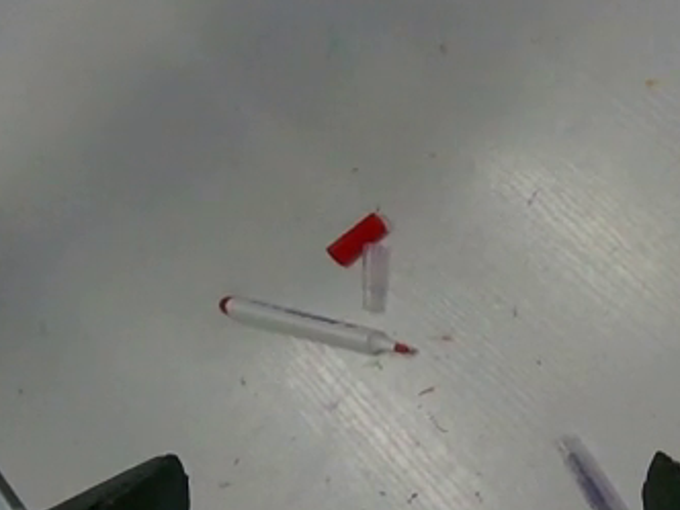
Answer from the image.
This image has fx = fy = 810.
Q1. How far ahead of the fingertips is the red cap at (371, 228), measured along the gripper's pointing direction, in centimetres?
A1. approximately 23.7 cm

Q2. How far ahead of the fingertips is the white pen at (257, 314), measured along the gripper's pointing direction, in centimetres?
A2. approximately 21.7 cm

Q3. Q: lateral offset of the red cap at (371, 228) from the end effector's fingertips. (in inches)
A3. left: 1.2 in

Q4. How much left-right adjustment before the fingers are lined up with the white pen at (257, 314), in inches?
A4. left: 3.7 in

